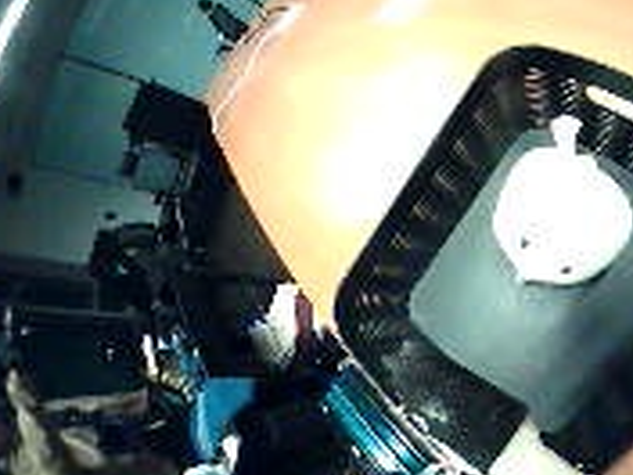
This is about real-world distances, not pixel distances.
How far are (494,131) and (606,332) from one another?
0.27 metres

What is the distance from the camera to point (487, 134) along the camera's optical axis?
0.26 metres

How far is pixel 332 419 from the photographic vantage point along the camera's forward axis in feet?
1.57

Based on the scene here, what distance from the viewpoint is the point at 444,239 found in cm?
33.0

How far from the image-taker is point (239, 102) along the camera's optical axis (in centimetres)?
121.6

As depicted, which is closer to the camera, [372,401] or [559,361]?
[559,361]

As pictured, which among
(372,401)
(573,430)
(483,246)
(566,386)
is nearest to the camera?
(573,430)

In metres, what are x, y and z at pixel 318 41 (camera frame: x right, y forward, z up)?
(-0.036, 0.798, 0.636)

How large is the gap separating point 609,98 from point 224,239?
320.7 centimetres

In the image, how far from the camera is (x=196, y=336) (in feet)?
2.45

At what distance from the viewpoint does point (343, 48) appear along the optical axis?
669 millimetres

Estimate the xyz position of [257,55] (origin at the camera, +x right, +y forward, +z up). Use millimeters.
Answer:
(-351, 1271, 906)

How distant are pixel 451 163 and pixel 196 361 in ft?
2.50

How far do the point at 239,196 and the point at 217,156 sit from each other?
892 millimetres

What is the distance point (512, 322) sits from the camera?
0.807 feet

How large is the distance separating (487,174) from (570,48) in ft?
0.85

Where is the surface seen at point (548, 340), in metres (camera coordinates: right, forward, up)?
(0.248, 0.209, -0.112)

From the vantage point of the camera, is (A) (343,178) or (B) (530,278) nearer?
(B) (530,278)

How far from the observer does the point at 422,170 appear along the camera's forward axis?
0.804 ft

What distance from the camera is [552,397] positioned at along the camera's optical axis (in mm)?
188

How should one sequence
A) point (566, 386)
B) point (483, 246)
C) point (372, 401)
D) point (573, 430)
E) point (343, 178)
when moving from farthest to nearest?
point (343, 178) > point (372, 401) > point (483, 246) > point (566, 386) > point (573, 430)

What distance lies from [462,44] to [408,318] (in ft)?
1.60

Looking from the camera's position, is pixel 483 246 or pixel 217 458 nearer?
pixel 483 246
